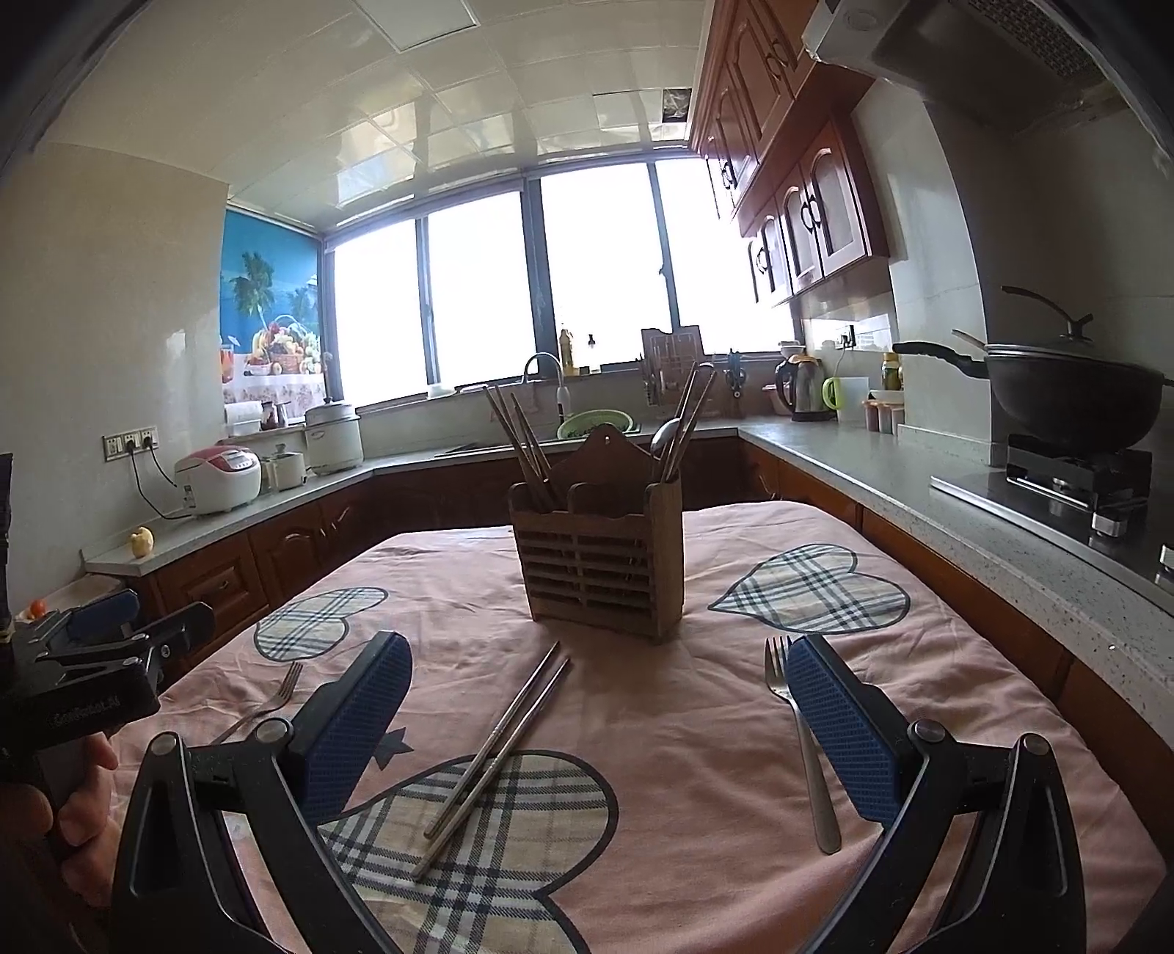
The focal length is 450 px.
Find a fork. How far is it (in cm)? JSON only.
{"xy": [825, 842], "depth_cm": 14.4}
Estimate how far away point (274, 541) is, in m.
1.041
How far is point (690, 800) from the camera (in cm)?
19.1
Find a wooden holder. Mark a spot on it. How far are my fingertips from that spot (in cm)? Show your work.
Where the fingertips would meet: pixel (598, 627), depth ≈ 12.9 cm
Wooden holder: pixel (588, 568), depth ≈ 37.1 cm
Forward = object depth − fingertip depth = 37.1 − 12.9 = 24.2 cm
Right of the fingertips ≈ -0.6 cm
Down from the fingertips ≈ 1.8 cm
Straight-line distance = √(forward² + right² + down²) = √(24.2² + (-0.6)² + 1.8²) = 24.3 cm
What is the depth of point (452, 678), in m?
0.328
